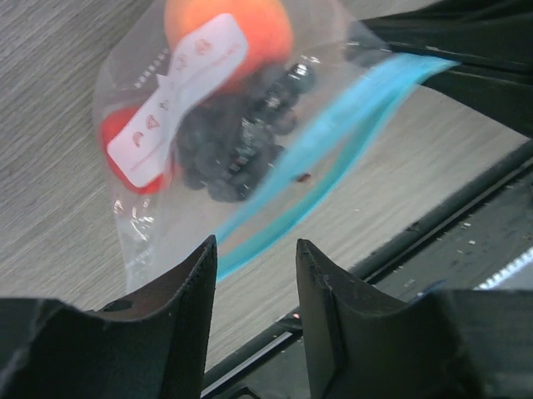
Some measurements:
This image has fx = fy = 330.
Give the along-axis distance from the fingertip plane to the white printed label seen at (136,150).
about 2.7 in

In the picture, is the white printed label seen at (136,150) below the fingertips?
no

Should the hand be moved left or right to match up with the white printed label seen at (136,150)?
left

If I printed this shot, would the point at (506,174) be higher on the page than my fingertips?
yes

